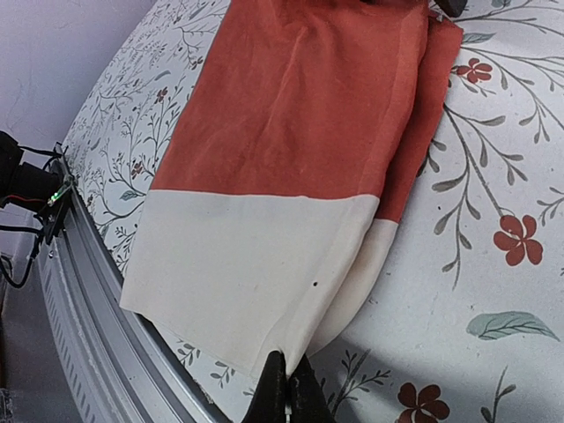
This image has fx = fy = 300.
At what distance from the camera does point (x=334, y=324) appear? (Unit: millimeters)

Its depth is about 100 mm.

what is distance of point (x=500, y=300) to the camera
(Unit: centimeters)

I'd estimate 7.4 cm.

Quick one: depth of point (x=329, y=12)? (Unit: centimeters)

Looks like 15.0 cm.

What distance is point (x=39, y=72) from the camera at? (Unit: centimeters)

That's 41.0 cm.

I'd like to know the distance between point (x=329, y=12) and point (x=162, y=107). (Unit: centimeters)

15.8 cm or so.

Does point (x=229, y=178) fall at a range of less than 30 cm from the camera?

Yes

